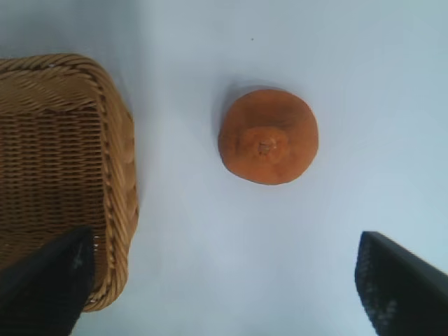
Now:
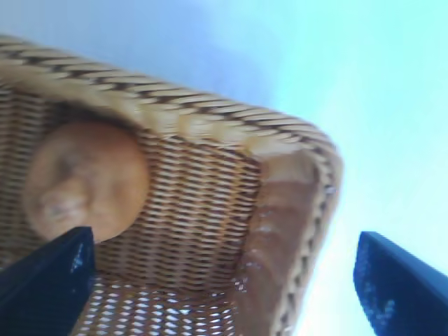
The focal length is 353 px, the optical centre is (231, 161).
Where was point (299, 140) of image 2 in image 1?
[70, 68]
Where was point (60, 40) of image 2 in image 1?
out of view
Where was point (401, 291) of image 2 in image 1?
on the gripper
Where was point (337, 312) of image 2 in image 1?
[231, 217]
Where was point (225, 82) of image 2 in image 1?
hidden
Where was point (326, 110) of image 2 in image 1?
[148, 50]
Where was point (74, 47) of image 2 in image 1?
out of view
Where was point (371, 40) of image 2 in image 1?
out of view
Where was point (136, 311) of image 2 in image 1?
hidden
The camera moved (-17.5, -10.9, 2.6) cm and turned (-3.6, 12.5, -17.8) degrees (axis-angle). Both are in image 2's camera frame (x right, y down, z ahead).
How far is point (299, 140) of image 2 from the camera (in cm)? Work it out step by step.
Same point in image 1: (70, 68)
Lens distortion: small
Without the rotation = (70, 68) rotated by (3.6, -12.5, 17.8) degrees = (9, -35)
Shift in x = 9 - 299 = -290 px
Pixels from centre = 9 - 231 = -222 px
Depth = (focal length * move right - pixels from centre * move ahead) / shift = (353 * (-17.5) - (-222) * 2.6) / (-290) = (-6177.5 - (-577.2)) / (-290) = -5600.3 / (-290) = 19.3 cm
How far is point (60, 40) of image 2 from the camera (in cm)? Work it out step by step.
Same point in image 1: out of view, so can't triangulate
Depth: about 25.2 cm
